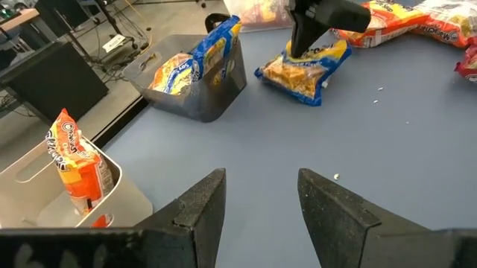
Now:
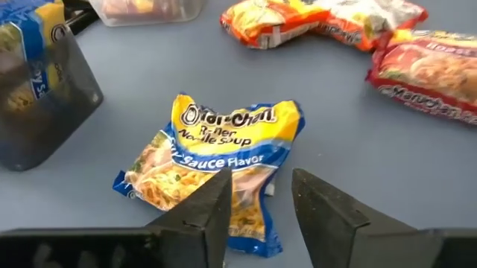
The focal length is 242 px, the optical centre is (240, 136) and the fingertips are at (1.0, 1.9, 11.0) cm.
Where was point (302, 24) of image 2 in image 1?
[402, 27]
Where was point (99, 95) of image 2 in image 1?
[245, 82]
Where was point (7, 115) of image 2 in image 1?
[210, 88]
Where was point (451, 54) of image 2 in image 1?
out of view
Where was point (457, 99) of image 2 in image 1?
out of view
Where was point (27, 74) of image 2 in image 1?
[221, 65]
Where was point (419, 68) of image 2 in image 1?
out of view
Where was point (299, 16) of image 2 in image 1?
[399, 20]
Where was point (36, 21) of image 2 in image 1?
[230, 35]
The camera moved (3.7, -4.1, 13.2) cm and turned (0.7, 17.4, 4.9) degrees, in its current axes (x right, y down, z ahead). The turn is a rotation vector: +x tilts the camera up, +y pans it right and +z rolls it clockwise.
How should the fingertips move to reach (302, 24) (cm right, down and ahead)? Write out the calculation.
In image 1: (402, 27)
Lens distortion: small, but there's too little parallax to triangulate reliably
Depth by eye ≈ 30.0 cm
Right of the camera = (x - centre x) · depth / focal length = (302 - 240) · 30.0 / 242 = 7.7 cm
Down from the camera = (y - centre y) · depth / focal length = (24 - 136) · 30.0 / 242 = -13.9 cm
Offset = (right, down, depth) - fingertips = (7.7, -13.9, 30.0) - (1.0, 1.9, 11.0) = (6.7, -15.8, 19.0) cm
Between the fingers? no
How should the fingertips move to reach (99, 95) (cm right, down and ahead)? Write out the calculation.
In image 1: (245, 82)
Lens distortion: small
With the camera's turn undone = (245, 82) rotated by (-0.7, -17.4, -4.9) degrees = (165, 86)
Shift in x = 165 - 99 = 66 px
Pixels from centre = 165 - 240 = -75 px
Depth = (focal length · move right - pixels from centre · move ahead) / shift = (242 · 3.7 - (-75) · 13.2) / 66 = (895.4 - (-990)) / 66 = 1885.4 / 66 = 28.6 cm
Right of the camera ≈ -16.9 cm
Down from the camera ≈ -4.8 cm
Offset = (right, down, depth) - fingertips = (-16.9, -4.8, 28.6) - (1.0, 1.9, 11.0) = (-17.9, -6.7, 17.6) cm
Between the fingers? no
